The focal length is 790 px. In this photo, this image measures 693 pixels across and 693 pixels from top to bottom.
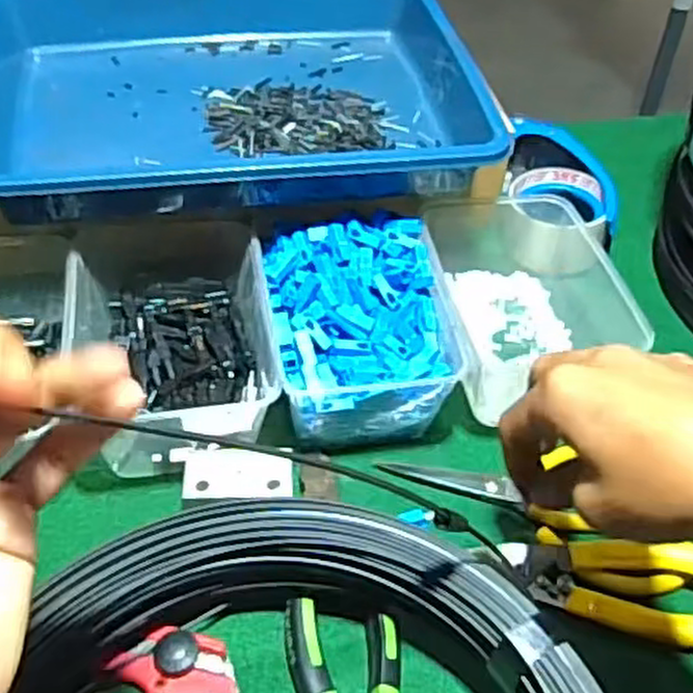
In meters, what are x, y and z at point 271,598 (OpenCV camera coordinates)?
(-0.039, 0.132, 0.416)

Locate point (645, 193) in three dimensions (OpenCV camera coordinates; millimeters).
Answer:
(277, -141, 724)

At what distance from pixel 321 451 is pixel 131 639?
0.157 m

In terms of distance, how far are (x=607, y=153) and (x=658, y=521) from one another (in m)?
0.575

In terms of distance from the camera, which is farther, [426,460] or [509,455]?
[426,460]

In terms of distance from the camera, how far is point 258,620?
1.399 feet

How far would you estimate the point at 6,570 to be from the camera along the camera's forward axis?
0.247 meters

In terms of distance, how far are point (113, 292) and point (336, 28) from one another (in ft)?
1.042

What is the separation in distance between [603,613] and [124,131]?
0.448 metres

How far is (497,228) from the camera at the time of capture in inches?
25.26

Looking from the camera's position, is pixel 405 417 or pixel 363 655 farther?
pixel 405 417

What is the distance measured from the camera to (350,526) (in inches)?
15.34

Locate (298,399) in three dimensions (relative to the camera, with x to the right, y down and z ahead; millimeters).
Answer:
(-28, 31, 467)

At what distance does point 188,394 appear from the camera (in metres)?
0.516

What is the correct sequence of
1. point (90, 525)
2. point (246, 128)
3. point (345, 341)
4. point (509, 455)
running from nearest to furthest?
point (509, 455) < point (90, 525) < point (345, 341) < point (246, 128)

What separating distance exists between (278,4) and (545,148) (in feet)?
0.857

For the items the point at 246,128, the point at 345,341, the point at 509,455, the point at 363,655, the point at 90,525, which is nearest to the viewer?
the point at 509,455

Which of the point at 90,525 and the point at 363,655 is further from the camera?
the point at 90,525

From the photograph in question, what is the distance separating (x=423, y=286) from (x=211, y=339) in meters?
0.147

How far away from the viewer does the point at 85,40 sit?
2.144 feet

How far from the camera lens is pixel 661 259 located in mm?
624

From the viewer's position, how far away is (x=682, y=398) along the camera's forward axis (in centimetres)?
28.5

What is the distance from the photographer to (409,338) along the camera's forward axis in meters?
0.510
